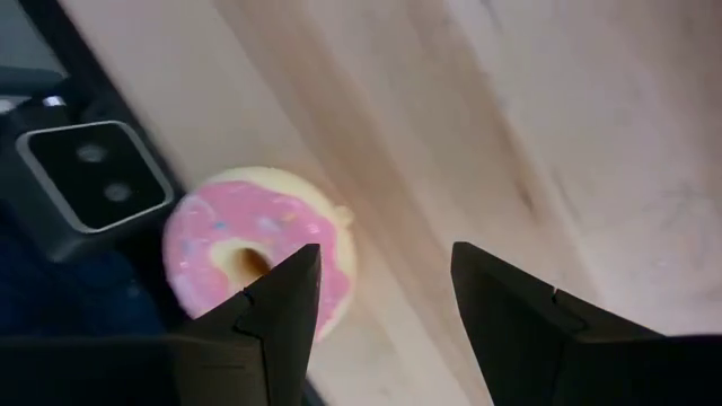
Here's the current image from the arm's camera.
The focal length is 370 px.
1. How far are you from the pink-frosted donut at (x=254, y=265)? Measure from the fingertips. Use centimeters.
about 5.2 centimeters
